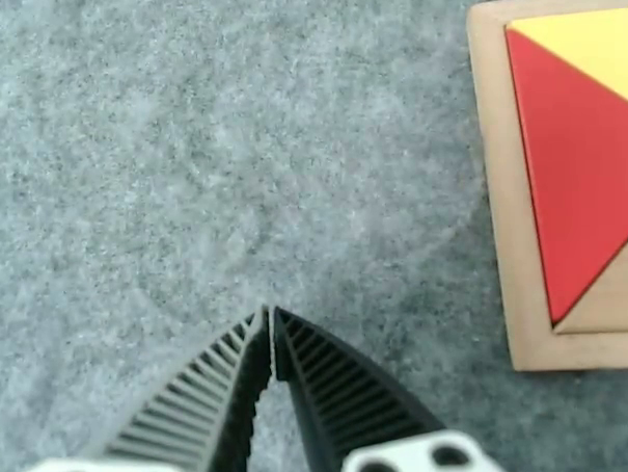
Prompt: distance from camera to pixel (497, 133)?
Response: 15.9 cm

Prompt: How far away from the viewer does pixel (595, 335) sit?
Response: 14.2 cm

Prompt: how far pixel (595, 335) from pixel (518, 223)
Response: 3.9 cm

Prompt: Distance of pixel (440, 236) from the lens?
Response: 16.3 cm

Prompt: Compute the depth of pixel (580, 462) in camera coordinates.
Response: 14.8 cm

